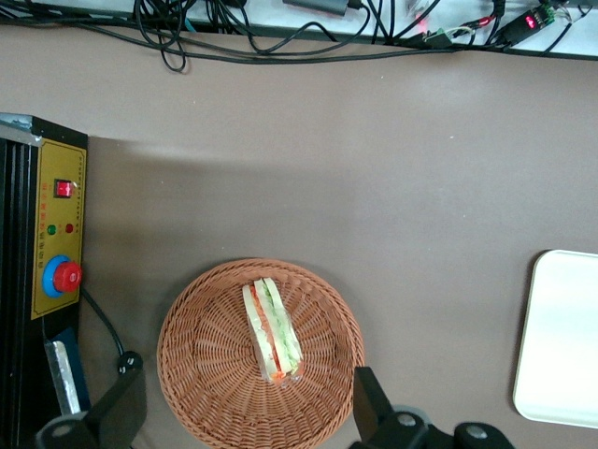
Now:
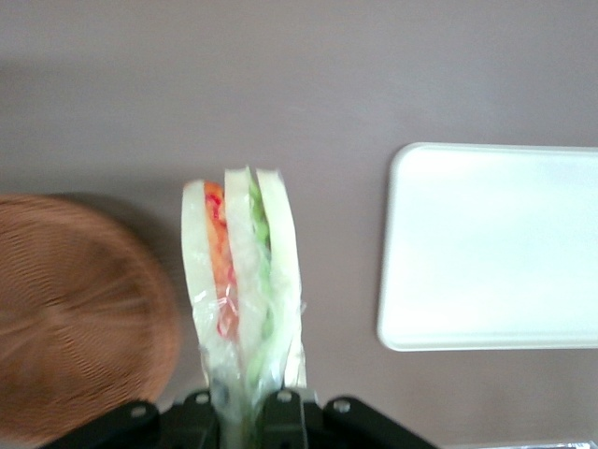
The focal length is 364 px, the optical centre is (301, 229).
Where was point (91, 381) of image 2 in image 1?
[283, 405]
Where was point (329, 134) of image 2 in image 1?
[487, 235]
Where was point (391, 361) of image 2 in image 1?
[520, 427]
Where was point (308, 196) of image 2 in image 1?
[466, 280]
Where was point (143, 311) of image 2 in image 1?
[337, 353]
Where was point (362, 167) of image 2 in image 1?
[509, 262]
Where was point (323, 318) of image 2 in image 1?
[467, 380]
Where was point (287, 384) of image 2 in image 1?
on the gripper
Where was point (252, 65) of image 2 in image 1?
[437, 182]
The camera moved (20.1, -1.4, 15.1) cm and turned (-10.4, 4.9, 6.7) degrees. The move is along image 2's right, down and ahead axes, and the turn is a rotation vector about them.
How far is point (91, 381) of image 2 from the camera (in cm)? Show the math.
Same point in image 1: (283, 405)
Lens distortion: small
With the camera's turn undone = (283, 405) rotated by (10.4, -4.9, -6.7) degrees = (270, 333)
Shift in x = 270 − 91 = 179 px
Pixels from centre = 270 − 301 = -31 px
Depth = (focal length × move right − pixels from centre × move ahead) ÷ shift = (364 × 20.1 − (-31) × 15.1) ÷ 179 = (7316.4 − (-468.1)) ÷ 179 = 7784.5 ÷ 179 = 43.5 cm
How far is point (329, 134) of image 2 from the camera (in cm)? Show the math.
Same point in image 1: (487, 235)
Lens distortion: small
With the camera's turn undone = (487, 235) rotated by (10.4, -4.9, -6.7) degrees = (448, 150)
Shift in x = 448 − 329 = 119 px
Pixels from centre = 448 − 301 = 147 px
Depth = (focal length × move right − pixels from centre × move ahead) ÷ shift = (364 × 20.1 − 147 × 15.1) ÷ 119 = (7316.4 − 2219.7) ÷ 119 = 5096.7 ÷ 119 = 42.8 cm
